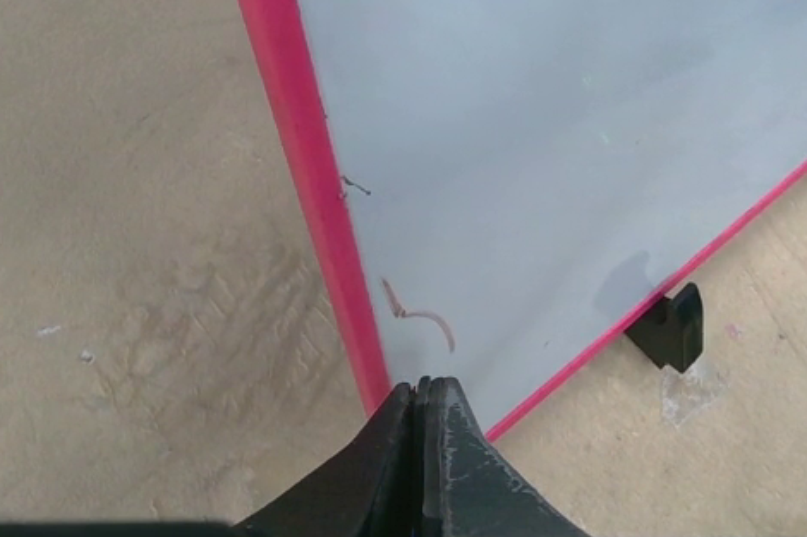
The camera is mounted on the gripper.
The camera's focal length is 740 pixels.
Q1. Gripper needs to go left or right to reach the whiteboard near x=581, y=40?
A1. I'm going with right.

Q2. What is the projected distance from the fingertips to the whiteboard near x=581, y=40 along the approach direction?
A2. Approx. 3.7 cm.

